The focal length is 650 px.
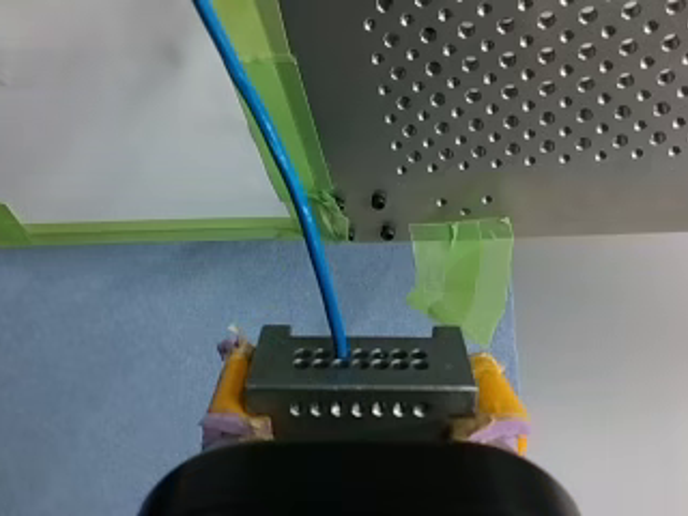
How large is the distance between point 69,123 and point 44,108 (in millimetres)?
19

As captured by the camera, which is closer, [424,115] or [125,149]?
[424,115]

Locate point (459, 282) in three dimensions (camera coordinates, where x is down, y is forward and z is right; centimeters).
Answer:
(1.8, 46.7, 8.3)

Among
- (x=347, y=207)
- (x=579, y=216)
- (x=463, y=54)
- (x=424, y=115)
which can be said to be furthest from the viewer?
(x=347, y=207)

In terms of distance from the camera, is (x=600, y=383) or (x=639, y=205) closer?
(x=639, y=205)

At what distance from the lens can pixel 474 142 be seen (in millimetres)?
396

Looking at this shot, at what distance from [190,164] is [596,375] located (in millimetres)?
485

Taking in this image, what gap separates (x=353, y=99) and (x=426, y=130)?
0.048 metres

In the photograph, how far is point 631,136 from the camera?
0.373 m

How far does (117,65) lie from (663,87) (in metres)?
0.317

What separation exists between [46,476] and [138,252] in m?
0.305

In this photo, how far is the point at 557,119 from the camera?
37.3cm

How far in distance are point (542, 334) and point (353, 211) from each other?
12.16 inches

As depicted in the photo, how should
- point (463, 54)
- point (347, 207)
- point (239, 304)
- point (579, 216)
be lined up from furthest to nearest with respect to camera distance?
point (239, 304) > point (347, 207) > point (579, 216) > point (463, 54)

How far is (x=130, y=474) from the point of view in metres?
0.720

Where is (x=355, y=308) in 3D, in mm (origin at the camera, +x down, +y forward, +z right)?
(49, 621, 11)

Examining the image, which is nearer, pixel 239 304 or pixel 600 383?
pixel 239 304

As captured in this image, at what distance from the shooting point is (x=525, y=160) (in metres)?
0.399

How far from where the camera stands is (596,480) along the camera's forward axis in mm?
740

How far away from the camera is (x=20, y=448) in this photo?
2.341ft

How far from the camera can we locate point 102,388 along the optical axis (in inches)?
26.84

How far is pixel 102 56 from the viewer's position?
40.5 cm

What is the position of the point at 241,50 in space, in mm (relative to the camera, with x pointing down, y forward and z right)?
(-119, 377, -59)
